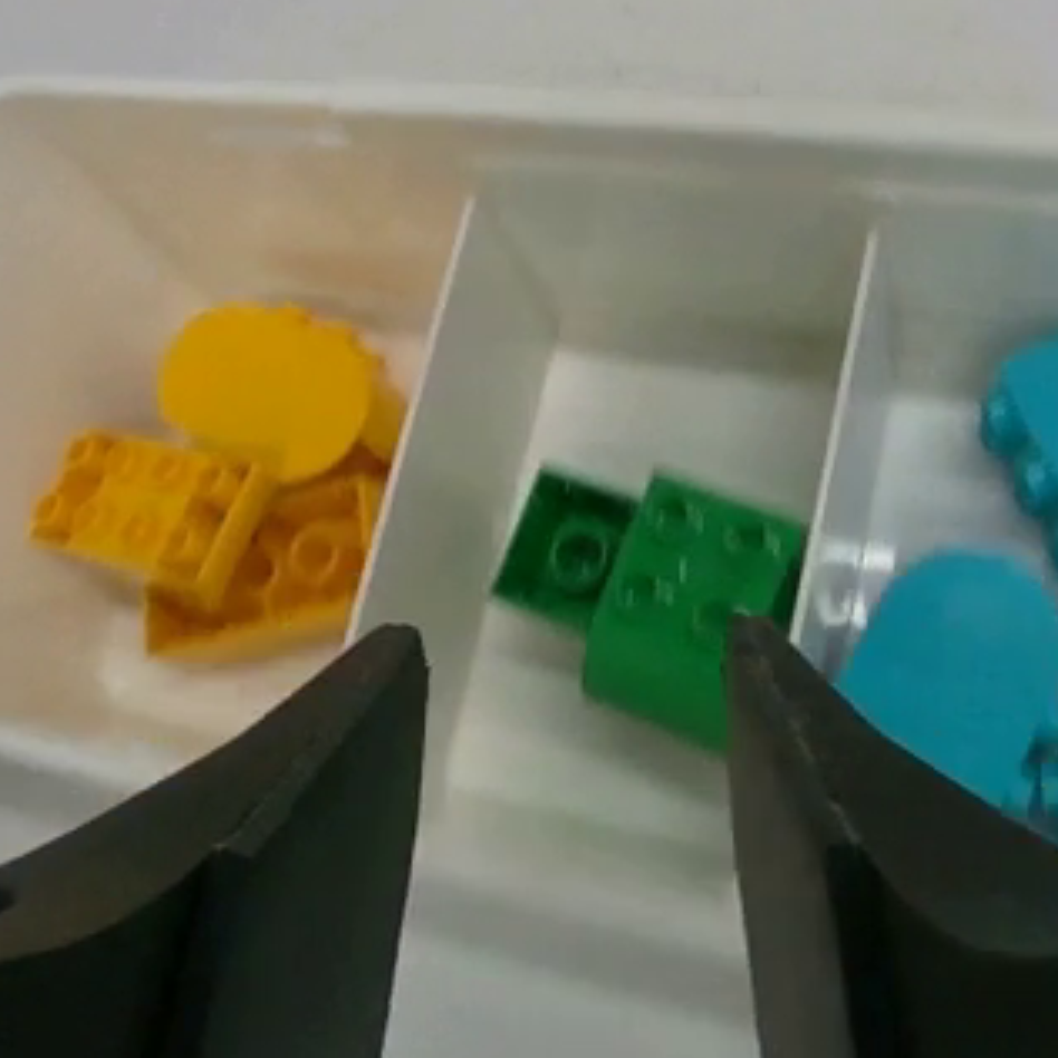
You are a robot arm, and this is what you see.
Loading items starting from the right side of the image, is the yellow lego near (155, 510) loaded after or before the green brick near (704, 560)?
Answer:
After.
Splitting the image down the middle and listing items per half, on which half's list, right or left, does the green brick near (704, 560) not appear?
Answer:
Left.
